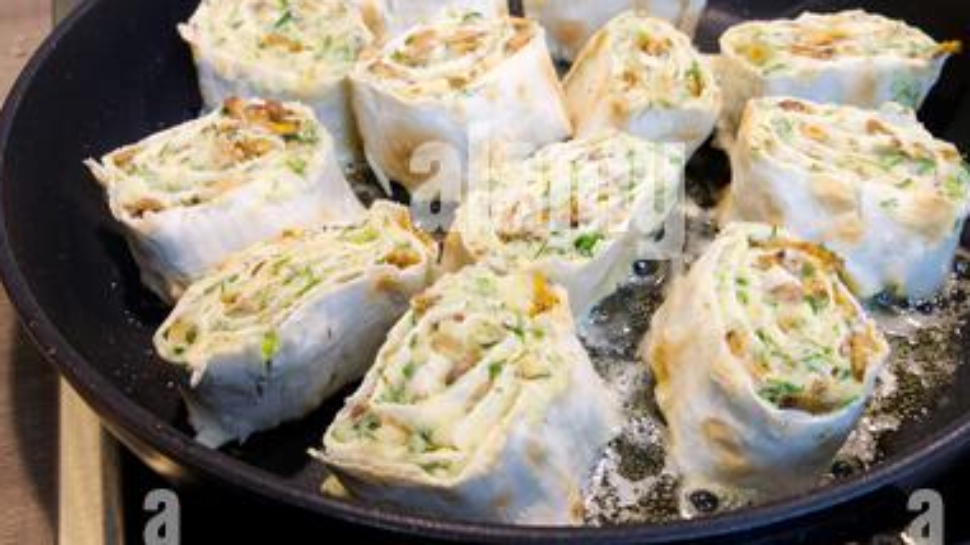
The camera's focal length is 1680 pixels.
Tell me how far it is between the white flatbread wrap located at (x=477, y=406) and the surface at (x=380, y=29).
(1) 0.45 m
(2) 0.27 m
(3) 0.76 m
(4) 0.16 m
(4) 0.16 m
Do you think the white flatbread wrap located at (x=477, y=406) or the surface at (x=380, y=29) is closer to the camera?
(1) the white flatbread wrap located at (x=477, y=406)
(2) the surface at (x=380, y=29)
(1) the white flatbread wrap located at (x=477, y=406)
Does the gap between the lens and the surface at (x=851, y=197) exceed 0.8 m?
(1) Yes
(2) No
(2) No
Distance of the surface at (x=851, y=197) relative to the surface at (x=815, y=39)?
(1) 0.07 m
(2) 0.14 m
(3) 0.10 m
(1) 0.07 m
Tell me the distance from the viewpoint to the surface at (x=815, y=39).
(1) 0.46 m
(2) 0.17 m
(3) 0.10 m
(4) 0.28 m
(1) 0.46 m
